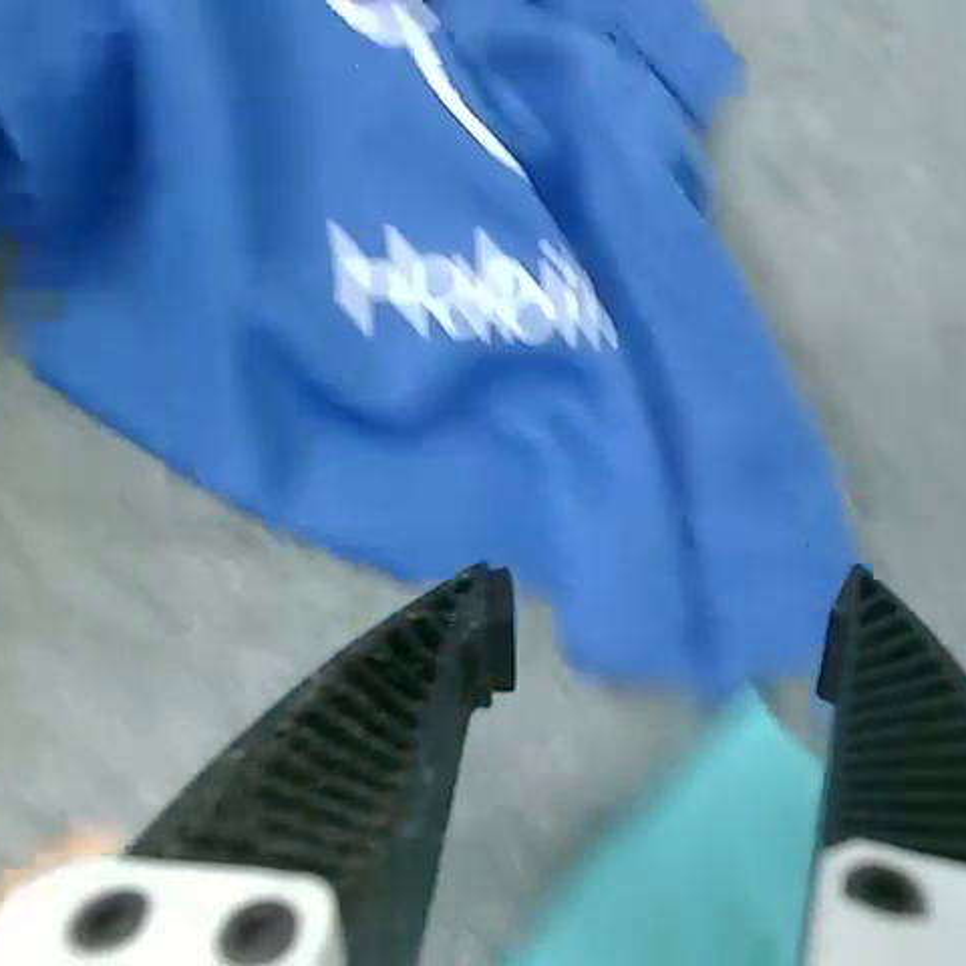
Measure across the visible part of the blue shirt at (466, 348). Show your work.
True size ≈ 20.2 cm
Edge pixels: (27, 348), (773, 348)
Apparent size = 773 - 27 = 746 px
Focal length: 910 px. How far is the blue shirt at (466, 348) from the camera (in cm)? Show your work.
Distance from the camera = focal length * true size / apparent size = 910 * 20.2 / 746 = 24.6 cm
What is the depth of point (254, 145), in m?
0.239
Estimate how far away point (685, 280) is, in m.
0.257
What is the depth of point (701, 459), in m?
0.266
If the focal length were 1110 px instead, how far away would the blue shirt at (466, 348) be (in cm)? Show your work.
Distance from the camera = focal length * true size / apparent size = 1110 * 20.2 / 746 = 30.1 cm
